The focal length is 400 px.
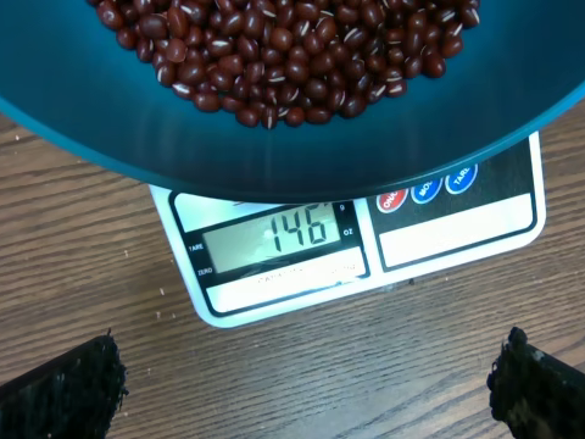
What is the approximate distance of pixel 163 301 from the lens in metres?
0.181

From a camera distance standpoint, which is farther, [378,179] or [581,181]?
[581,181]

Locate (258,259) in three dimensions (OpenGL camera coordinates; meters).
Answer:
(-0.013, -0.016, -0.162)

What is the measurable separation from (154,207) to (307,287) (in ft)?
0.246

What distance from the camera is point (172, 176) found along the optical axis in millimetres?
74

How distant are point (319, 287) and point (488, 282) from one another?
82 millimetres

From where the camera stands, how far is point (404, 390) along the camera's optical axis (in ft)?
0.612

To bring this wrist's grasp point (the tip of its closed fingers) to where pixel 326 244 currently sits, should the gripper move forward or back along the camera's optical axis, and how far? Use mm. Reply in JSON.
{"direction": "forward", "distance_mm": 66}

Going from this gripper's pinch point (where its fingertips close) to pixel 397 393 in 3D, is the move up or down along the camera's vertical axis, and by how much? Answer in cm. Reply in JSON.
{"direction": "down", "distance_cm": 5.0}

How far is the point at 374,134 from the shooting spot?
0.370ft

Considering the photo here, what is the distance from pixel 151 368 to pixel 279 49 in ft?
0.492

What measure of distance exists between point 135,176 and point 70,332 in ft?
0.473

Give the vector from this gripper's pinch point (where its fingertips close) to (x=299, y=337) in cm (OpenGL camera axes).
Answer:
(-0.2, -2.0, -8.8)

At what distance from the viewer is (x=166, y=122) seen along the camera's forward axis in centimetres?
10.6

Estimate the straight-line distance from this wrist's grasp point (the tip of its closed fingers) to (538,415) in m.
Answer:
0.050

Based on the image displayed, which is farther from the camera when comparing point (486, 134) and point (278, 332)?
point (278, 332)

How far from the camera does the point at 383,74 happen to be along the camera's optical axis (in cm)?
12.2

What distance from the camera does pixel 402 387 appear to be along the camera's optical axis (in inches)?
7.34

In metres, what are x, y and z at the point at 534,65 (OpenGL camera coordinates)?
(0.056, 0.036, -0.087)

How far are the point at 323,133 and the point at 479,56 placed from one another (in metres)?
0.051

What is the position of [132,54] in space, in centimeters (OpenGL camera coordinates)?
(-4.8, 5.0, -12.2)

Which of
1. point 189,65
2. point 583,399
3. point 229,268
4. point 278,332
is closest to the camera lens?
point 583,399

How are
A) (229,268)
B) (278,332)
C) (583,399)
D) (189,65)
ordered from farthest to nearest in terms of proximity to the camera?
(278,332) > (229,268) > (189,65) > (583,399)

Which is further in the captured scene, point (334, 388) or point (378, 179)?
point (334, 388)

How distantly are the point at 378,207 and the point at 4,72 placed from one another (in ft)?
0.400

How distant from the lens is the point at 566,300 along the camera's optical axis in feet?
0.592

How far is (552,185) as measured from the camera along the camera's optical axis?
0.173m
